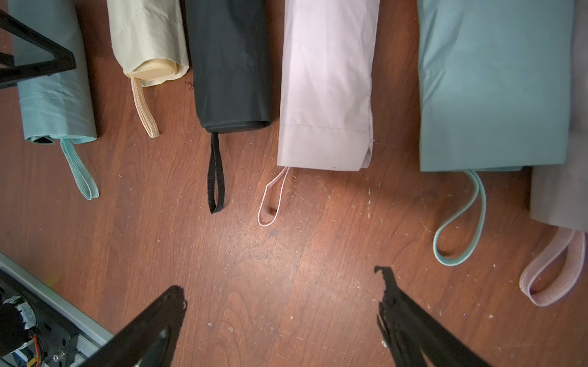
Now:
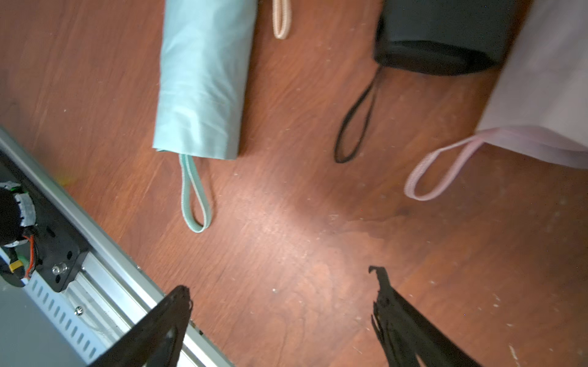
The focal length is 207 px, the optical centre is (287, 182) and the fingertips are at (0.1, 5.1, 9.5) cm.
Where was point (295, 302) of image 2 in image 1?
[226, 329]
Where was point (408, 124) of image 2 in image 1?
[253, 169]
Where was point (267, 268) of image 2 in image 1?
[199, 307]
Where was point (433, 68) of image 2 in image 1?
[246, 130]
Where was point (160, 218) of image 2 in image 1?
[119, 291]
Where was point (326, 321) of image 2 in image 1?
[251, 338]
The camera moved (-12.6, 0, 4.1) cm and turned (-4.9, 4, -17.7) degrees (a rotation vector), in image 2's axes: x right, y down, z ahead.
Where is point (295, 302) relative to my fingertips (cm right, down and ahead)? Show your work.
Same point in image 1: (226, 329)
Lens distortion: small
Corrected for the turn = (226, 329) rotated by (4.9, -4, 17.7) degrees = (175, 281)
Disparity in x = 175 - 295 = -120 px
Pixels from centre = 175 - 287 = -112 px
Depth = (focal length * move right - pixels from centre * move ahead) / disparity = (207 * (-12.6) - (-112) * 4.1) / (-120) = (-2608.2 - (-459.2)) / (-120) = -2149 / (-120) = 17.9 cm
Right of the camera: about 0.8 cm
Down from the camera: about 9.8 cm
Offset = (right, down, depth) - fingertips = (0.8, 9.8, 17.9) - (0.1, 5.1, 9.5) = (0.7, 4.7, 8.4) cm
Between the fingers? no
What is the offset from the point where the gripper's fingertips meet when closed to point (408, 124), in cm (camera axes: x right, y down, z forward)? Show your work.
Same point in image 1: (253, 169)
Lens distortion: small
Corrected for the turn = (253, 169) rotated by (4.9, -4, 17.7) degrees = (246, 139)
Disparity in x = 246 - 408 = -162 px
Pixels from centre = 246 - 287 = -41 px
Depth = (focal length * move right - pixels from centre * move ahead) / disparity = (207 * (-12.6) - (-41) * 4.1) / (-162) = (-2608.2 - (-168.1)) / (-162) = -2440.1 / (-162) = 15.1 cm
Right of the camera: about 8.9 cm
Down from the camera: about -3.9 cm
Offset = (right, down, depth) - fingertips = (8.9, -3.9, 15.1) - (0.1, 5.1, 9.5) = (8.8, -9.0, 5.6) cm
Between the fingers? no
